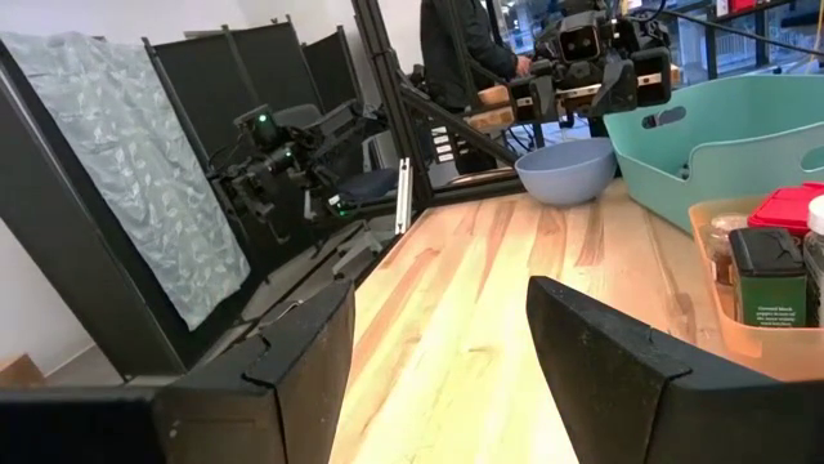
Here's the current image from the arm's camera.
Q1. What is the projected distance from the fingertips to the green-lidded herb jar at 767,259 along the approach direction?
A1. 13.0 cm.

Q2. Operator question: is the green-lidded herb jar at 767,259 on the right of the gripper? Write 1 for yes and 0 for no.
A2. 1

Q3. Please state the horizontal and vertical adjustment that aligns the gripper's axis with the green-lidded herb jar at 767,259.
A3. Right 20.3 cm / down 4.9 cm.

